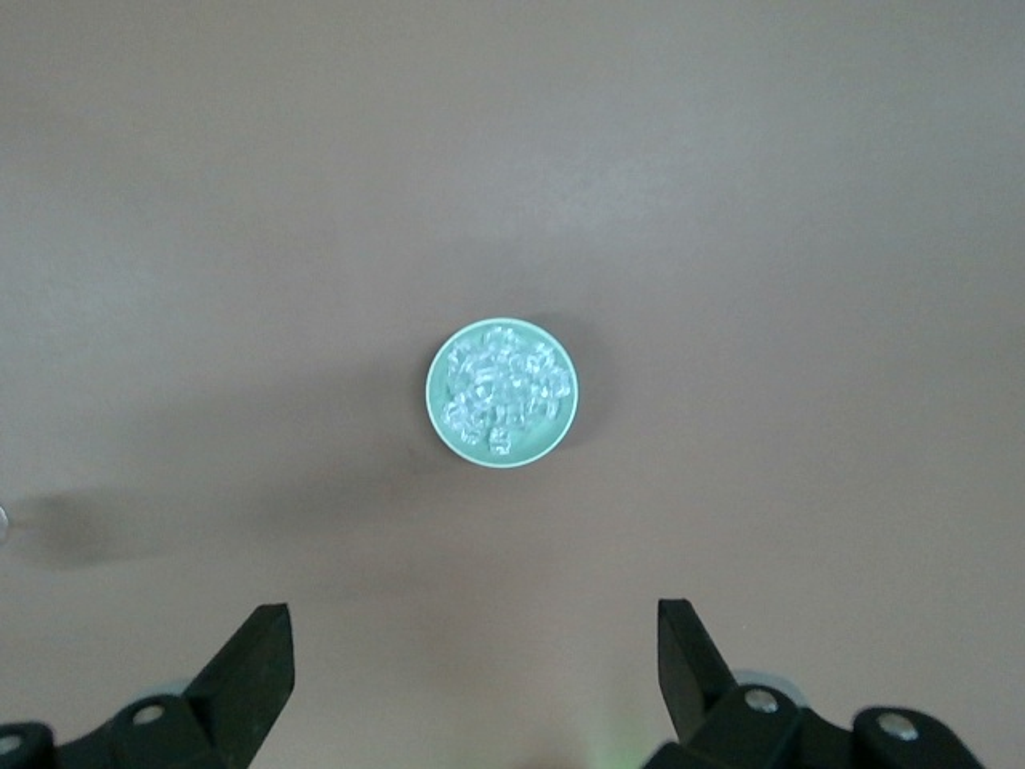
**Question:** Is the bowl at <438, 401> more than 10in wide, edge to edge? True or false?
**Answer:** False.

